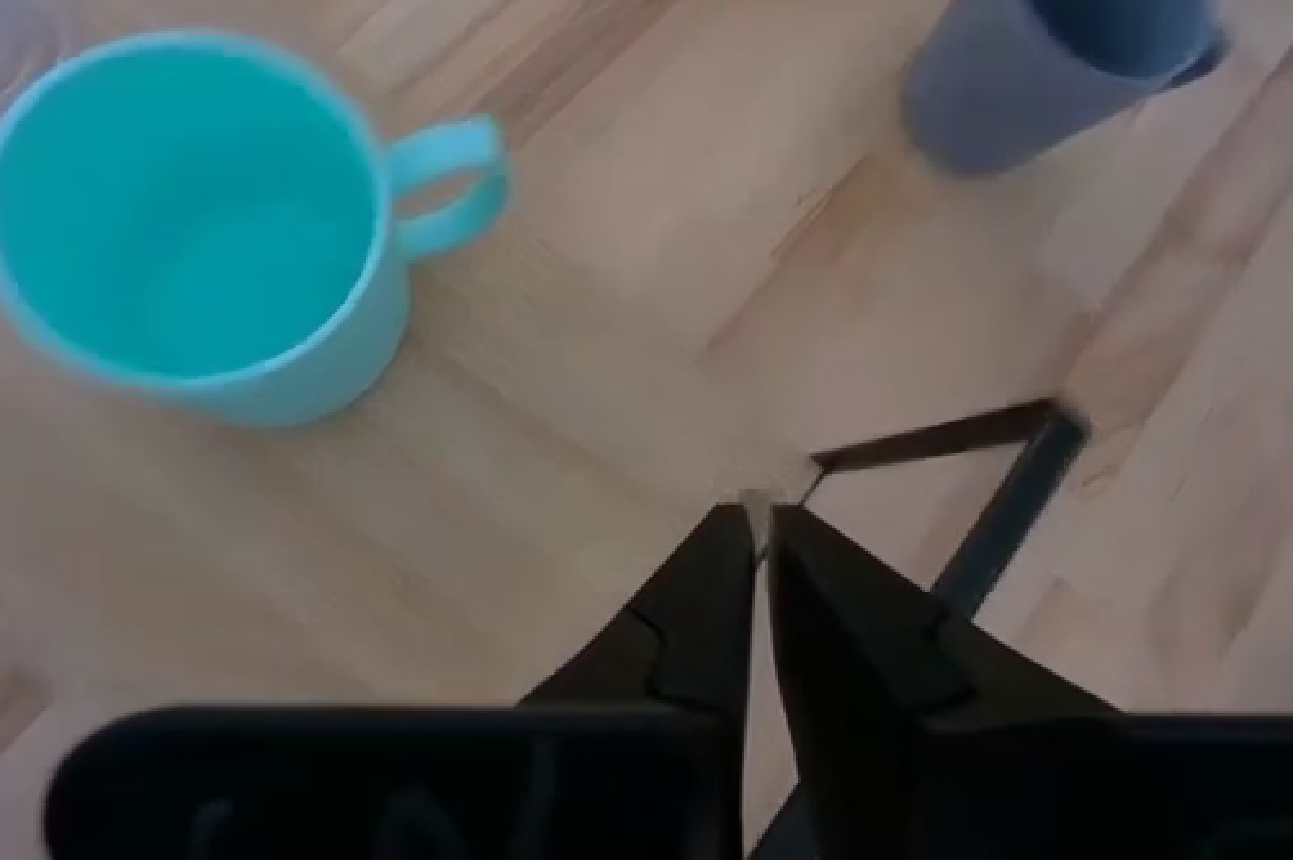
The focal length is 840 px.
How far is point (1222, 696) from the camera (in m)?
0.39
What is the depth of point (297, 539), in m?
0.27
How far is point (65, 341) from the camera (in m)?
0.18
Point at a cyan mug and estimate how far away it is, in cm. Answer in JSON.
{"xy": [194, 245], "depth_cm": 26.0}
